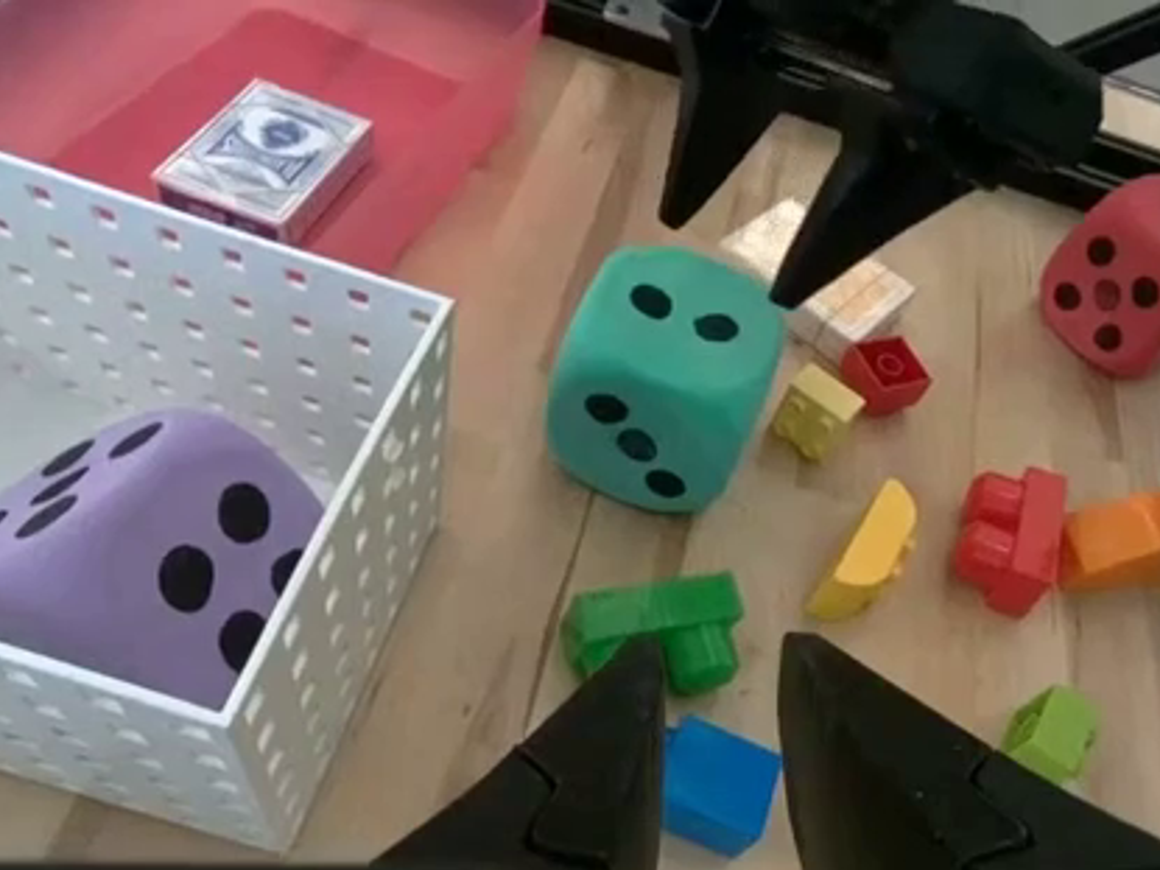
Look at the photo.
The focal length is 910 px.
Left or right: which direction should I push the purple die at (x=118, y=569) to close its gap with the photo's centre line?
right
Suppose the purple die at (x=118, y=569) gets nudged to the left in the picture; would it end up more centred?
no
